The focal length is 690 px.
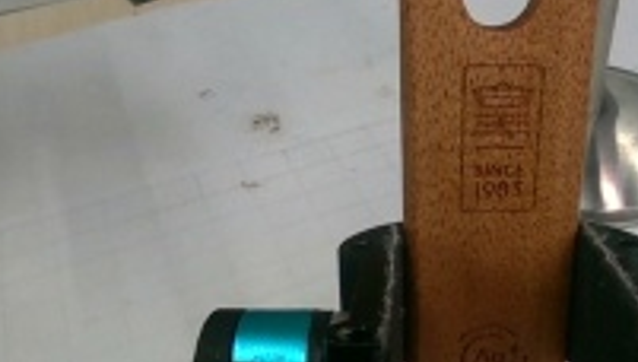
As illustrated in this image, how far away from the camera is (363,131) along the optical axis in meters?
0.388

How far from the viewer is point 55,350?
0.293 meters

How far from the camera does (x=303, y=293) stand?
0.980 feet

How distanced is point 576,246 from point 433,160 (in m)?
0.024

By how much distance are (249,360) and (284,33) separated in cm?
42.4

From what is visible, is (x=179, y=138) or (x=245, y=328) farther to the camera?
(x=179, y=138)

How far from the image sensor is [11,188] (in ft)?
1.261

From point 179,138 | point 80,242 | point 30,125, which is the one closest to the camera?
point 80,242

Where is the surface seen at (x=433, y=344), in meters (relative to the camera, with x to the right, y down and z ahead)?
(0.016, 0.023, 0.093)

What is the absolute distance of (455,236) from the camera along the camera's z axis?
0.292 ft

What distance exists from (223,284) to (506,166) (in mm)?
237

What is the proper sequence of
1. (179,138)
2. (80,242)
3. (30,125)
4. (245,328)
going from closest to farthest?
(245,328), (80,242), (179,138), (30,125)

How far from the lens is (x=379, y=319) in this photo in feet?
0.243

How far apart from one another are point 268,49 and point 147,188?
0.147 meters

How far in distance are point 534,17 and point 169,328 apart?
24.2cm

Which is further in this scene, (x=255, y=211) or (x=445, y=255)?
(x=255, y=211)

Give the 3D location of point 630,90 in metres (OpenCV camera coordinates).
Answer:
(0.177, -0.052, 0.378)

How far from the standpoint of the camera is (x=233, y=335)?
3.21 inches

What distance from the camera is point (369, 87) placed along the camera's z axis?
42.3 cm

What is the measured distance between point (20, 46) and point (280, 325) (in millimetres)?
485

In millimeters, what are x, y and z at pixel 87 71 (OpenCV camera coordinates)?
(-145, -68, 474)

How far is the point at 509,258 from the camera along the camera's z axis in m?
0.090
